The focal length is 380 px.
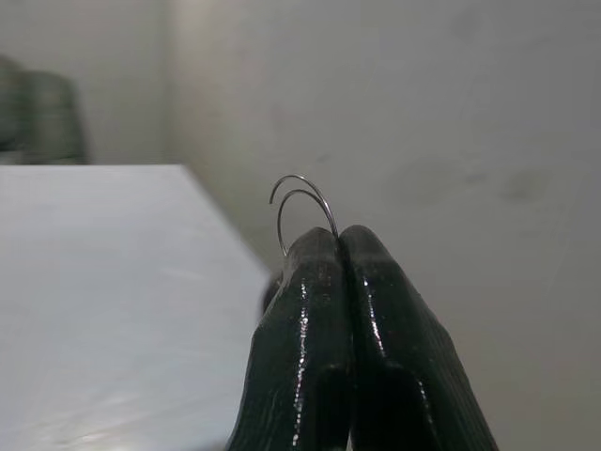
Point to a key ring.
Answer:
[302,201]

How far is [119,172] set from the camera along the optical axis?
850mm

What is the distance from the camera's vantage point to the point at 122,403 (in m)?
0.252

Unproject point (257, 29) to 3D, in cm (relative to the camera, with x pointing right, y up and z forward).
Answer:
(-8.8, 38.6, 78.0)

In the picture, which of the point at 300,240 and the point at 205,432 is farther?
the point at 205,432

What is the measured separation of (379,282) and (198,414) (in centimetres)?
22.9

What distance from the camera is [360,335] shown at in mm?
63

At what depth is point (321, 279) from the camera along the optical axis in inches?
2.76

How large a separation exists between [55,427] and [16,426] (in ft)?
0.077

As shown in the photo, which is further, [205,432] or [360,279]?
[205,432]

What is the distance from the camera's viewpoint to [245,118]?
0.851 m

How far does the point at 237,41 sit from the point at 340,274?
0.895 m

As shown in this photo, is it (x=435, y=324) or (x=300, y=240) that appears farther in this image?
(x=300, y=240)

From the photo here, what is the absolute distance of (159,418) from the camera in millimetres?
243

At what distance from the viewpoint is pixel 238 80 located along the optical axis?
0.869 meters

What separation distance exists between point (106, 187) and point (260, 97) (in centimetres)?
37.0

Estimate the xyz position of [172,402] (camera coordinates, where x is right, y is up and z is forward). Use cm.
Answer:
(-8.7, -12.5, 25.6)

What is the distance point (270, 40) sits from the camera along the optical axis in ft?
2.469
